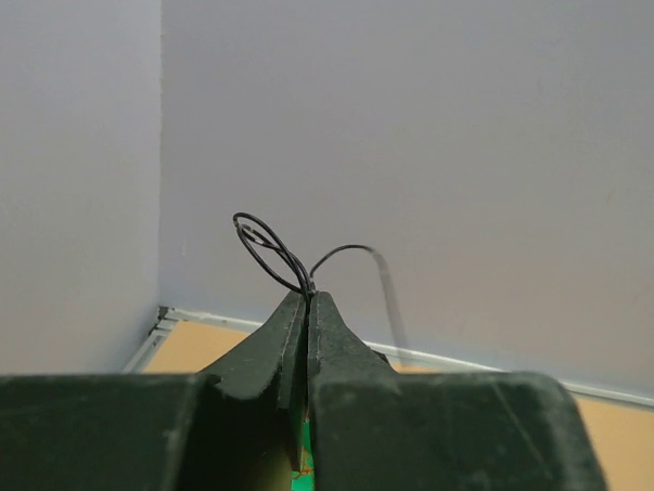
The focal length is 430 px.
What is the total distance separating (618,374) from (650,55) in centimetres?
50.2

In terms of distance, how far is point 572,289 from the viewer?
0.66 m

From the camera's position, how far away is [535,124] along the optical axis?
56.5 centimetres

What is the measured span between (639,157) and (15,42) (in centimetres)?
70.9

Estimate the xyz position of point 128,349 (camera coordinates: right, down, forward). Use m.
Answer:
(-0.297, 0.156, 0.630)

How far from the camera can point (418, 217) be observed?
0.63 m

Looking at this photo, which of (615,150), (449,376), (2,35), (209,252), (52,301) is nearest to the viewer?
(449,376)

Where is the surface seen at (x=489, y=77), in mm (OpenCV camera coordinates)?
(210, -217, 547)

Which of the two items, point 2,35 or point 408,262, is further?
point 408,262

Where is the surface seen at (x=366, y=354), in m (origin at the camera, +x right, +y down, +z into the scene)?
(0.008, 0.023, 0.087)

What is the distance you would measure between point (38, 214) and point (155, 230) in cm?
27.0

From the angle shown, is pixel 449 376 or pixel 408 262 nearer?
pixel 449 376

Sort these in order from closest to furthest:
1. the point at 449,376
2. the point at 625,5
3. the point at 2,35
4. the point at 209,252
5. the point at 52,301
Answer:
the point at 449,376
the point at 2,35
the point at 52,301
the point at 625,5
the point at 209,252

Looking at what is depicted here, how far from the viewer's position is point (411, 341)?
72.2 cm

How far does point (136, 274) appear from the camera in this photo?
0.61 meters

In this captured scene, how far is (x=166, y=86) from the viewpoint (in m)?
0.58

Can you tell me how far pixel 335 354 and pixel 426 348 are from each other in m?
0.68

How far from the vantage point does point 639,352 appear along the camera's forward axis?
69.2 cm

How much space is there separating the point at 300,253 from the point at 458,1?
15.76 inches

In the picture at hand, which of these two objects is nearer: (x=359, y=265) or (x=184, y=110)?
(x=184, y=110)

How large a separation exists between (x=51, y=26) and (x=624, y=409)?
0.91 m

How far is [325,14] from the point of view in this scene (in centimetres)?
53.4

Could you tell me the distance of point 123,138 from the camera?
1.675 ft
